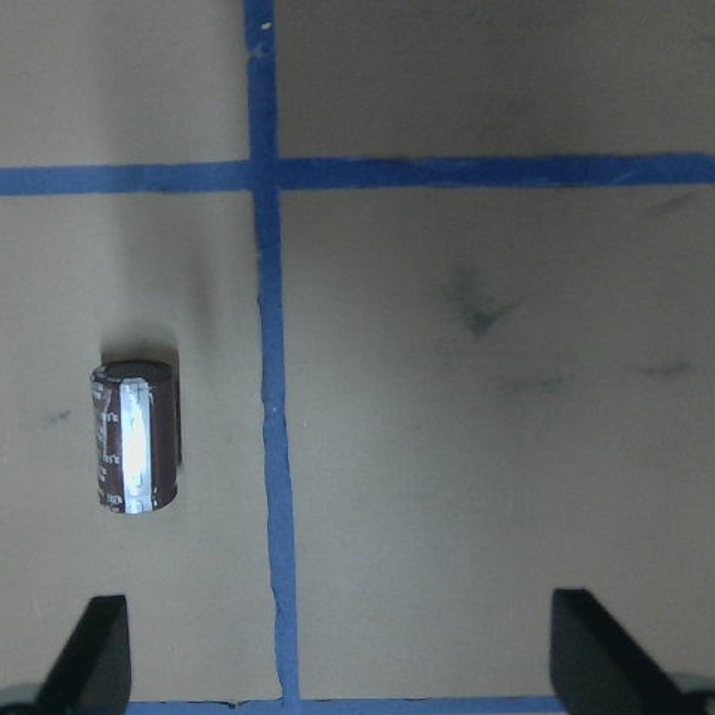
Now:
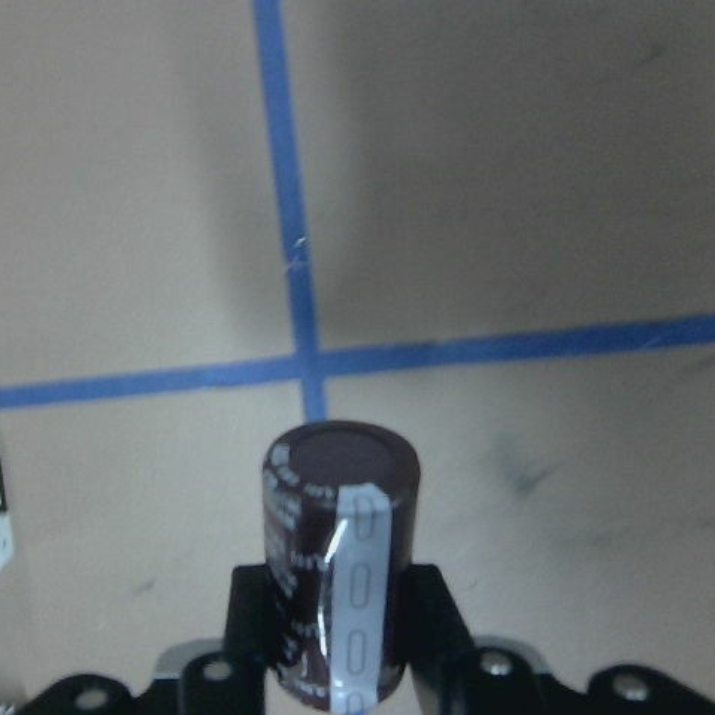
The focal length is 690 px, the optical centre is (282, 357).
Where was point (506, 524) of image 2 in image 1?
[457, 362]
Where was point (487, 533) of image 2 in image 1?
[436, 371]
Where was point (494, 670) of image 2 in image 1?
on the gripper
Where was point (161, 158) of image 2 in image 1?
out of view
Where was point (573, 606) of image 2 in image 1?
[514, 451]
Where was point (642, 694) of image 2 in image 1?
on the gripper
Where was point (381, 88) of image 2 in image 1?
out of view
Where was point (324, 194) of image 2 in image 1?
out of view
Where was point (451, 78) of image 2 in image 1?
out of view
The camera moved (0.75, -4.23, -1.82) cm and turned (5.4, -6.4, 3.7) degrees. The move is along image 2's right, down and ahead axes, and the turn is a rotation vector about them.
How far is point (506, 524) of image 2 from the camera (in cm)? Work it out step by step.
In image 1: (457, 362)
Lens distortion: small
Without the rotation = (457, 362) rotated by (-5.4, 6.4, -3.7) degrees = (545, 414)
Disparity in y = 414 - 524 = -110 px
Pixels from centre = 414 - 357 = 57 px
Depth = (focal length * move down - pixels from centre * move ahead) / disparity = (690 * (-4.23) - 57 * (-1.82)) / (-110) = (-2918.7 - (-103.74)) / (-110) = -2814.96 / (-110) = 25.6 cm
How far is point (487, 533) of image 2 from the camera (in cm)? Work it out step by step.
In image 1: (436, 371)
Lens distortion: small
Without the rotation = (436, 371) rotated by (-5.4, 6.4, -3.7) degrees = (523, 425)
Disparity in y = 425 - 533 = -108 px
Pixels from centre = 425 - 357 = 68 px
Depth = (focal length * move down - pixels from centre * move ahead) / disparity = (690 * (-4.23) - 68 * (-1.82)) / (-108) = (-2918.7 - (-123.76)) / (-108) = -2794.94 / (-108) = 25.9 cm
